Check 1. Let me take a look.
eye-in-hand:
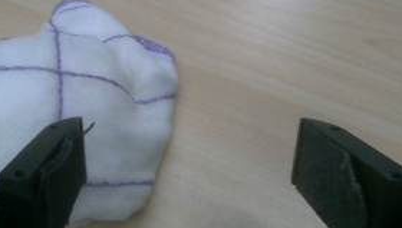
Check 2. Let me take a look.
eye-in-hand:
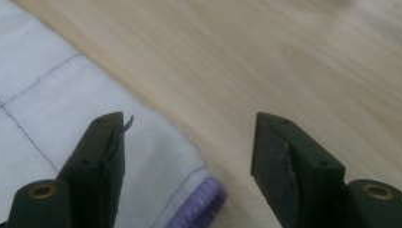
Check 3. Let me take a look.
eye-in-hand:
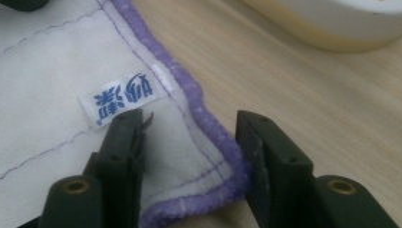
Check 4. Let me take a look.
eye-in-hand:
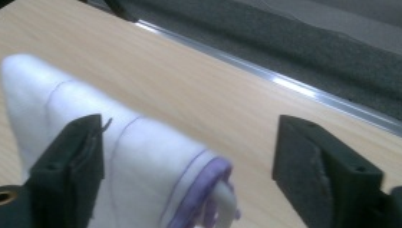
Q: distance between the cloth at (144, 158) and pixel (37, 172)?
Around 7.4 cm.
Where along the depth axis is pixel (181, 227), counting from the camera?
Around 14.1 cm.
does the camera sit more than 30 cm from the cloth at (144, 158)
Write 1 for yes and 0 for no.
0
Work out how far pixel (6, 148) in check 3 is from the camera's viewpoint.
Around 9.2 cm.
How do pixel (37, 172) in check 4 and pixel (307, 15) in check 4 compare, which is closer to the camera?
Pixel (37, 172) in check 4.
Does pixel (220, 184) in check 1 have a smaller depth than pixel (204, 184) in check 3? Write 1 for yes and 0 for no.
0
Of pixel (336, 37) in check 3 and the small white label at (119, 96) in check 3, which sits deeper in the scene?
Pixel (336, 37) in check 3.
